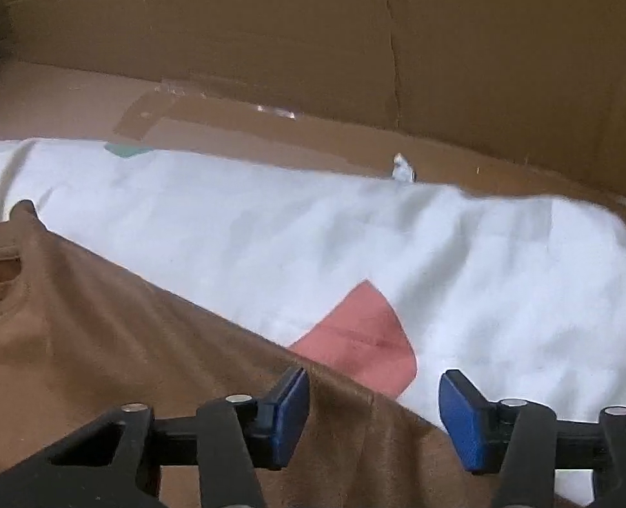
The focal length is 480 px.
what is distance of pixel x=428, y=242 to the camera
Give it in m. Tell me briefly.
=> Roughly 0.213 m from the viewpoint.
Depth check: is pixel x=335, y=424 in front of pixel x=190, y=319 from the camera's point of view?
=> yep
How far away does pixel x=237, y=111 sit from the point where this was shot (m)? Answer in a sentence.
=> That's 0.339 m.
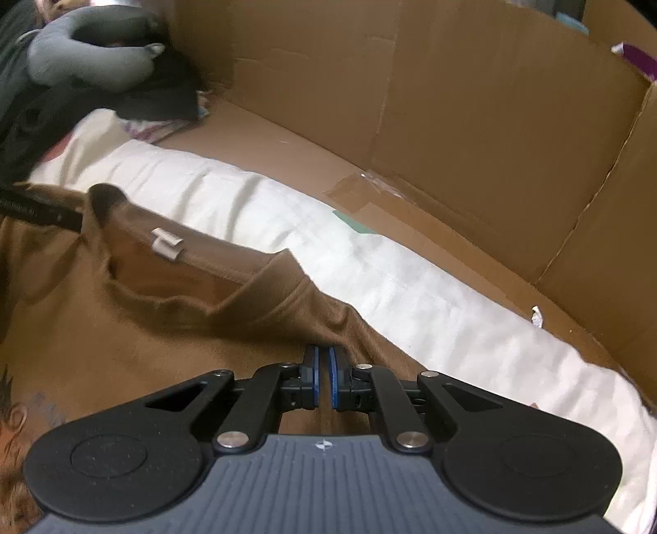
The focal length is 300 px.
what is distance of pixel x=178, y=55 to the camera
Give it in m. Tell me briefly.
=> Roughly 0.416 m from the viewpoint.
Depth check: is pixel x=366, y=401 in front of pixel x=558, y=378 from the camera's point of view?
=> yep
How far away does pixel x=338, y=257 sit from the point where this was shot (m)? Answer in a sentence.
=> That's 0.231 m.
